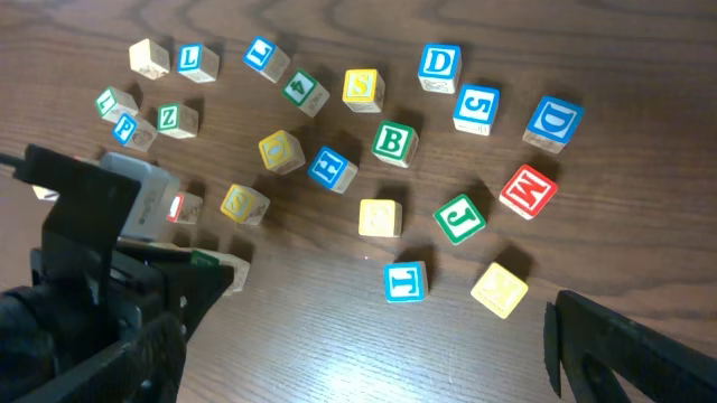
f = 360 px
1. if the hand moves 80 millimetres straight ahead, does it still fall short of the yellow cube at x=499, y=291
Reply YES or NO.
YES
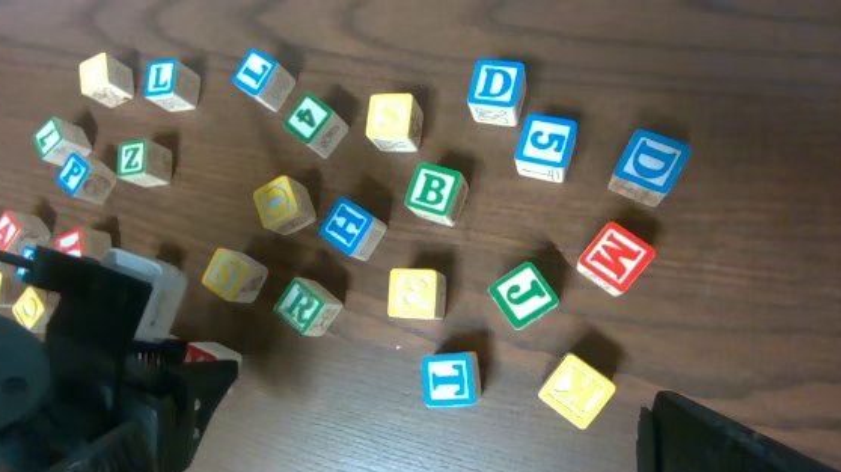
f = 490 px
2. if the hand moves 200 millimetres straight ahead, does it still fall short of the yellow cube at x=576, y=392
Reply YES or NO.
NO
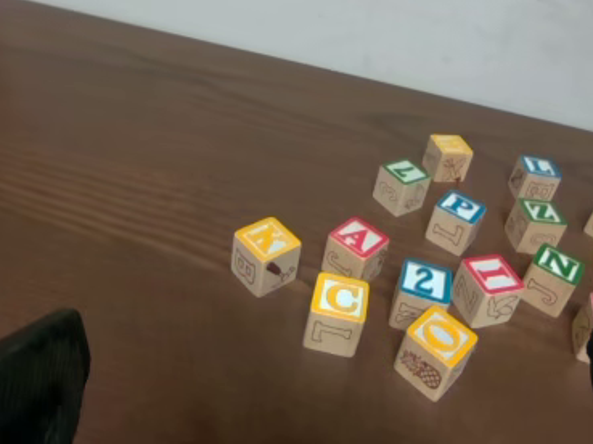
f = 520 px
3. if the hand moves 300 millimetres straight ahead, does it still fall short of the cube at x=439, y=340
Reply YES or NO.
NO
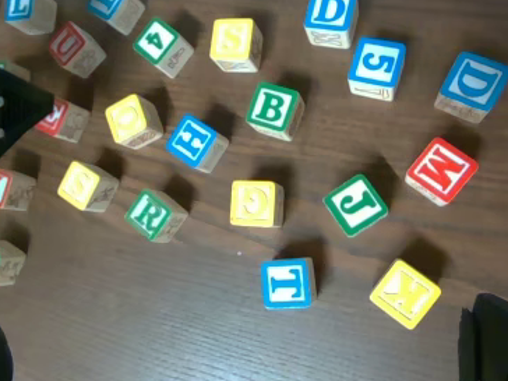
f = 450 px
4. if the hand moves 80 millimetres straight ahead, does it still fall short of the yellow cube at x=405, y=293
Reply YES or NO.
YES
